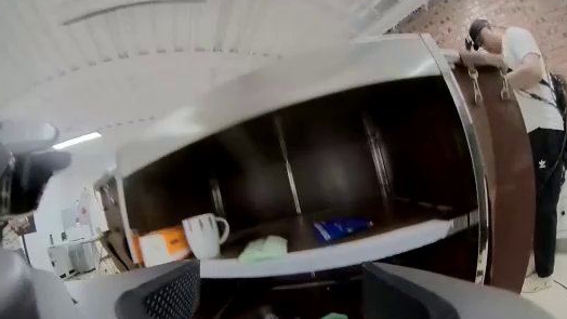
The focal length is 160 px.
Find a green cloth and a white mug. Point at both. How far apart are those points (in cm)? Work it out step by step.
Green cloth: pixel (263, 249), depth ≈ 29.9 cm
White mug: pixel (202, 233), depth ≈ 32.7 cm
Difference across the image ≈ 13.8 cm
Depth difference = 32.7 − 29.9 = 2.8 cm
Distance = √(difference across the image² + depth difference²) = √(13.8² + 2.8²) = 14.1 cm
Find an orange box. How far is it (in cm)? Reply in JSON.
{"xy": [159, 246], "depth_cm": 30.4}
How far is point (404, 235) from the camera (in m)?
0.222
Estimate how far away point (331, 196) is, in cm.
64.6
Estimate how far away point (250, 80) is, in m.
0.227
